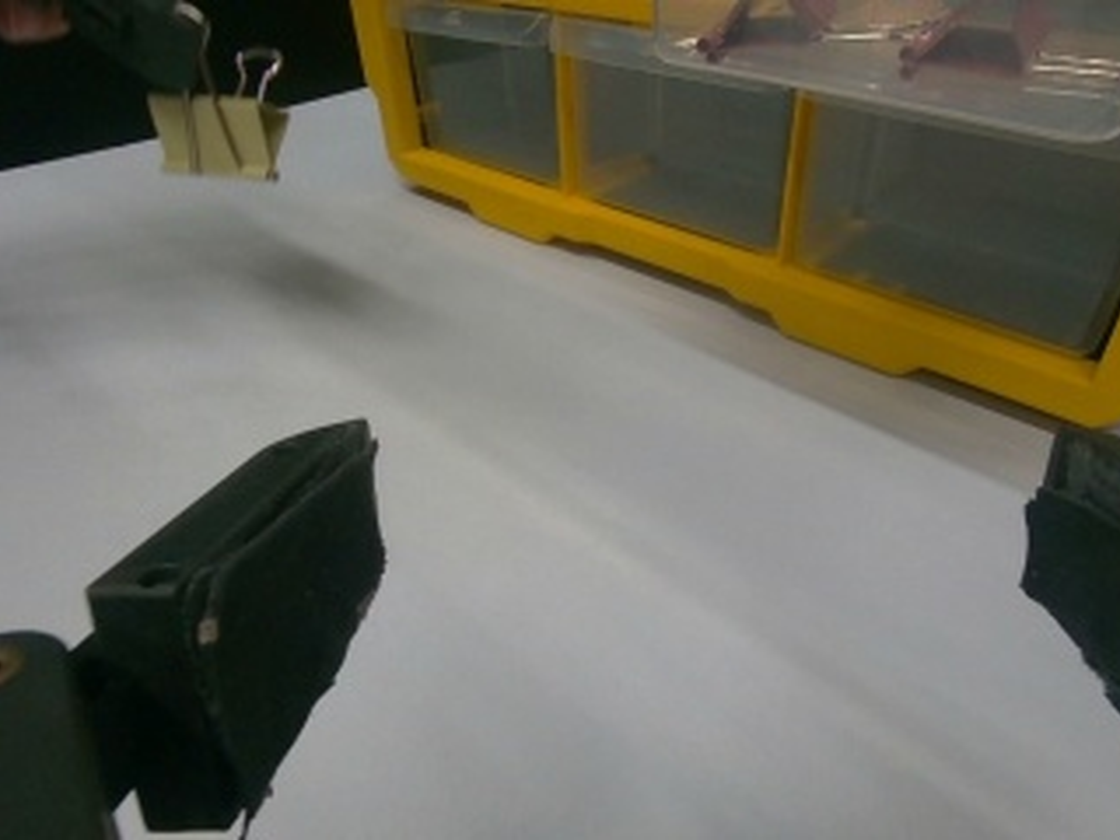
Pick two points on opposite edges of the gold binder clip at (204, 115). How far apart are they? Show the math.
Actual size ≈ 5.0 cm
Opposite edges: (152, 115), (285, 115)
Apparent size = 285 - 152 = 133 px
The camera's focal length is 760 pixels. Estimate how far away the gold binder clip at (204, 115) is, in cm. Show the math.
Distance from the camera = focal length × actual size / apparent size = 760 × 5.0 / 133 = 28.6 cm
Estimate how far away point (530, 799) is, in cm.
16.4
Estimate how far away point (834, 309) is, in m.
0.290
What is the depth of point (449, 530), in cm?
22.9
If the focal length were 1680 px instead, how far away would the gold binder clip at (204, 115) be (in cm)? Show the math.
Distance from the camera = focal length × actual size / apparent size = 1680 × 5.0 / 133 = 63.2 cm
